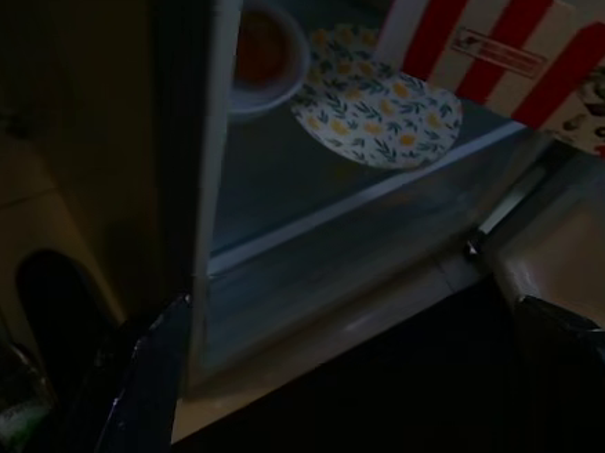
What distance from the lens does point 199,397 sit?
0.705m

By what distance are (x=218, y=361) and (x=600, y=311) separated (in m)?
0.460

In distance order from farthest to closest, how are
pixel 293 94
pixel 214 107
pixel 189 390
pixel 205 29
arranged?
pixel 189 390, pixel 293 94, pixel 214 107, pixel 205 29

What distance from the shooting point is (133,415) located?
0.077 meters

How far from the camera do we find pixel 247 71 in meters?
0.546

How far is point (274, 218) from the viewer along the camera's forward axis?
508mm

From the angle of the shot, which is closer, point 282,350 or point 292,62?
point 292,62

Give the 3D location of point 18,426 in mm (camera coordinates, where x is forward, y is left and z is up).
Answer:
(598, 308, -217)

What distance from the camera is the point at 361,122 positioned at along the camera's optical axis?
1.886 ft

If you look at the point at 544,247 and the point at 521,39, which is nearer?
the point at 521,39

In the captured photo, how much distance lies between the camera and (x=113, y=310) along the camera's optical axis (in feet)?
2.382

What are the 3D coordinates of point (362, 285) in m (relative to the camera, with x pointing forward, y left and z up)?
(0.749, -0.081, -0.079)

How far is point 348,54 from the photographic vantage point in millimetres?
618

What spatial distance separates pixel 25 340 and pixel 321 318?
37.9cm

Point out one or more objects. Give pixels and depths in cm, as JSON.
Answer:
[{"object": "flowered plate", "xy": [377, 116], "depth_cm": 58.3}, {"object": "carton", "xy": [522, 42], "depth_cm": 27.6}, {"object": "small bowl", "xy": [263, 50], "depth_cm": 54.5}]

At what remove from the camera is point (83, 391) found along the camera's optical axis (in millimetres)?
75

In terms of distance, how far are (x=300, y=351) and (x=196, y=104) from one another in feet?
1.867

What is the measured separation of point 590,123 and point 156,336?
29.1 cm
